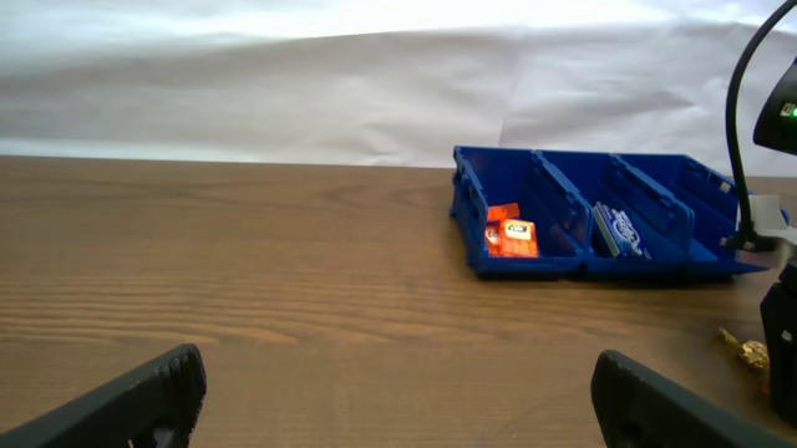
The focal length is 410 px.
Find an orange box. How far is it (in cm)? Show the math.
Location: (518, 230)
Opposite edges: (501, 238), (536, 238)
Span in the image = 536 - 501 = 35 px
Real span: about 3.5 cm
Distance = focal length * real span / span in the image = 410 * 3.5 / 35 = 41.0 cm
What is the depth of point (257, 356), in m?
0.306
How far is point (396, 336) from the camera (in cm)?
33.1
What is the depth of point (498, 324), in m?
0.350
